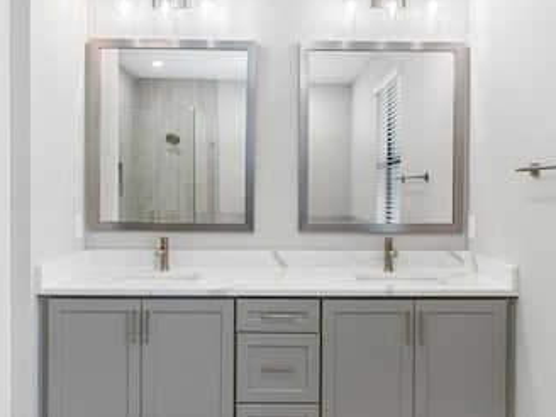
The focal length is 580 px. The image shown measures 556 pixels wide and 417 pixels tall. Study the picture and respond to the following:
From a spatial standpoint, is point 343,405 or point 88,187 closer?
point 343,405

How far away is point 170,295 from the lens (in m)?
2.47

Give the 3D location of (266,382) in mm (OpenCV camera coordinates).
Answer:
(-48, 744, 2494)

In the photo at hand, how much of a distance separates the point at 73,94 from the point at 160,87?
427 millimetres

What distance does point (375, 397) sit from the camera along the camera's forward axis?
2493mm

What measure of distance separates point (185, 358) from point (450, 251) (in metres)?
1.46

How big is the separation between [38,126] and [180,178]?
780 mm

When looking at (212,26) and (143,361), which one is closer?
(143,361)

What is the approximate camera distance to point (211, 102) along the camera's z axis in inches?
117

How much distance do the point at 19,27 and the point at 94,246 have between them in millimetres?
1159

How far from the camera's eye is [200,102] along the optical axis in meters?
2.96

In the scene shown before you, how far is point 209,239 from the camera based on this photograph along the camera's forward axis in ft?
9.87

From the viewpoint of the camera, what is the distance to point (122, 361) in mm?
2468

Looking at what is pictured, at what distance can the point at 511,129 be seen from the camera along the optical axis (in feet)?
8.13

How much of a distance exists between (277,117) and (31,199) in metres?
1.27

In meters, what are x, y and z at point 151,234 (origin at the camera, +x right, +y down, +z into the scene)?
(-0.66, 0.13, 3.00)

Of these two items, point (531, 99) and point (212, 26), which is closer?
point (531, 99)

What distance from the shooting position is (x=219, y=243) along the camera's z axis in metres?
3.01

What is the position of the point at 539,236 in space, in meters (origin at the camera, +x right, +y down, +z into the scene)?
(1.01, 0.11, 2.23)

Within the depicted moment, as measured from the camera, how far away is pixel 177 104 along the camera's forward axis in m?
2.96

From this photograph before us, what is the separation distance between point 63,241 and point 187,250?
0.61 m
